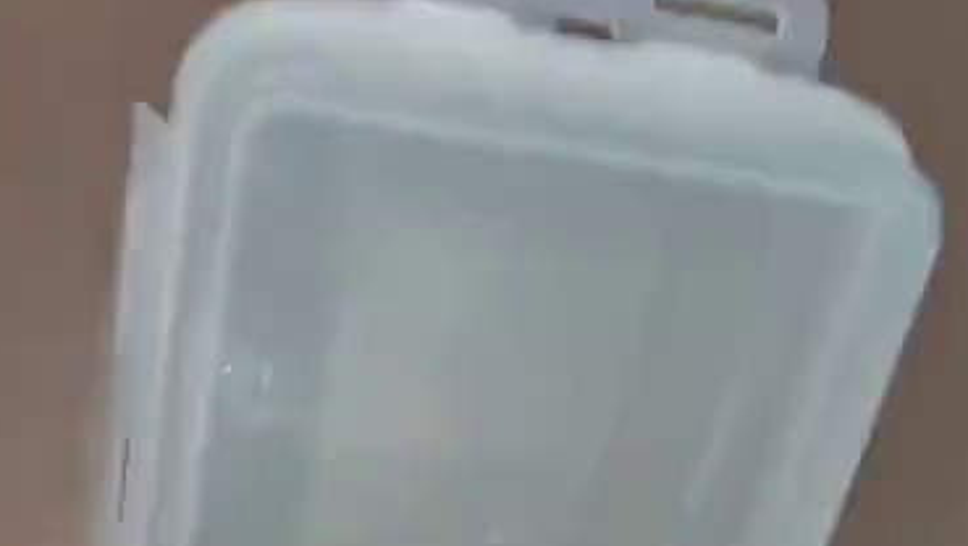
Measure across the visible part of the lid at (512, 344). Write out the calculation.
Real size ≈ 16.2 cm
Opposite edges: (120, 305), (885, 382)
Size in pixels = √((885 - 120)² + (382 - 305)²) = 769 px
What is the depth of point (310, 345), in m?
0.302
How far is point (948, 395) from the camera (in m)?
0.340
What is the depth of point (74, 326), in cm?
33.4
